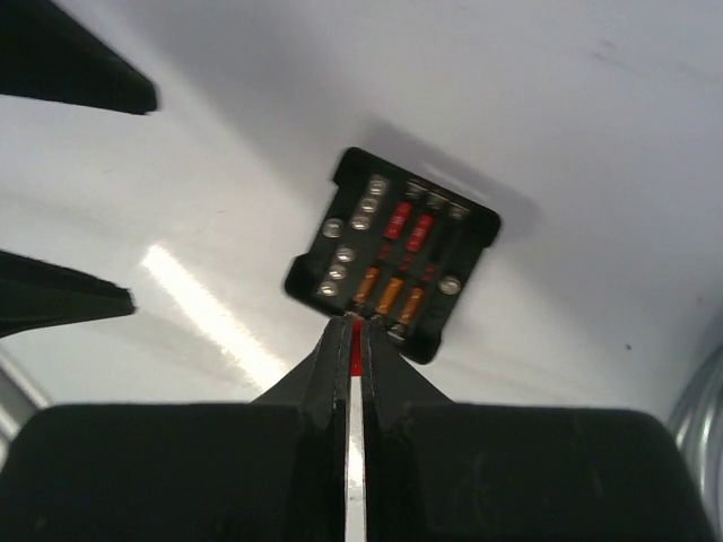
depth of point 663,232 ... 9.2 in
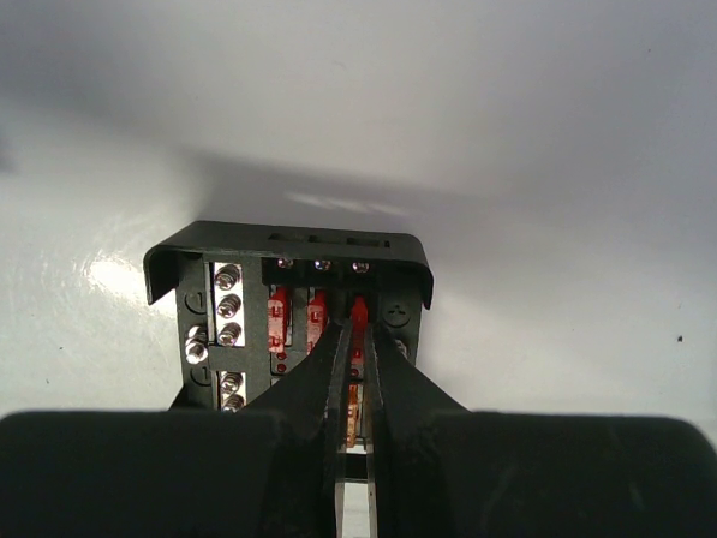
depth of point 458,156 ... 6.2 in
